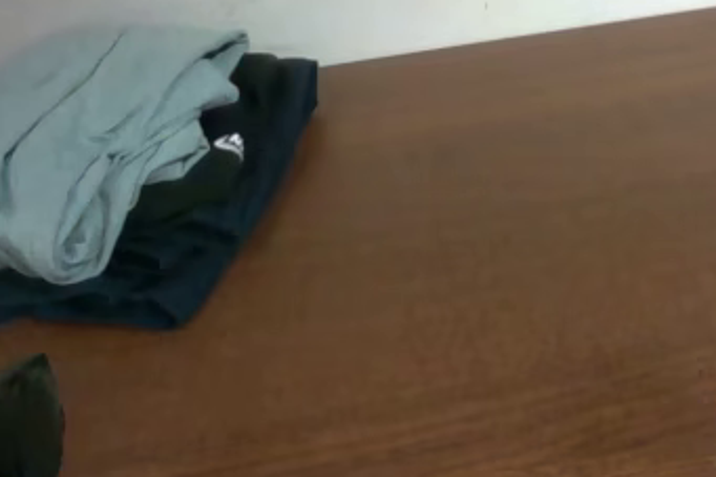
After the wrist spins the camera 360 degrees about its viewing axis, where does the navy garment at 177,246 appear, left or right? Left
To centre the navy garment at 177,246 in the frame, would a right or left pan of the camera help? Left
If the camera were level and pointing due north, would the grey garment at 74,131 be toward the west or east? West
